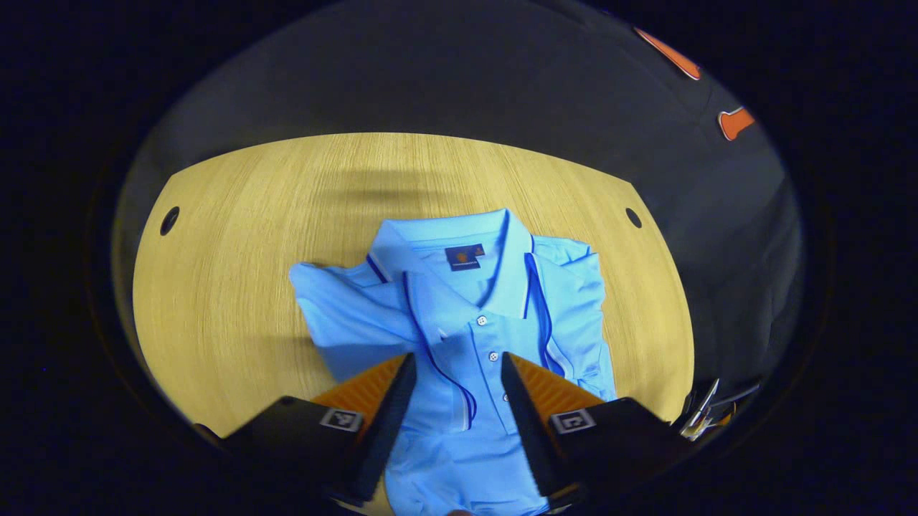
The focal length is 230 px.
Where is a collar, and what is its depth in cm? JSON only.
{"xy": [393, 259], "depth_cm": 19.5}
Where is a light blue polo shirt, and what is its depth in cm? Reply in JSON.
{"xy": [467, 291], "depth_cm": 20.6}
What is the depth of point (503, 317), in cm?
20.4
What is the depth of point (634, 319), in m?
0.26
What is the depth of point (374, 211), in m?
0.22
